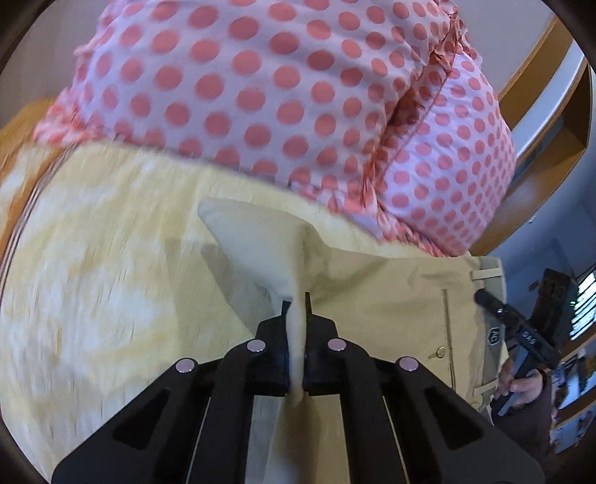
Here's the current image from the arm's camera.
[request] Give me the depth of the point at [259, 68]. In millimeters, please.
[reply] 174 mm
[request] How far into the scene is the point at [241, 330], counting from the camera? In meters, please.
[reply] 0.149 m
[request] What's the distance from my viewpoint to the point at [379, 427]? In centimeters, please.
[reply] 4.1 cm
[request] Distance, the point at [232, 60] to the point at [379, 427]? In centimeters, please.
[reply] 26.5 cm
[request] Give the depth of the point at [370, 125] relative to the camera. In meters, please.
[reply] 0.266 m
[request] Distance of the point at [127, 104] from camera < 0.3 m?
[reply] yes
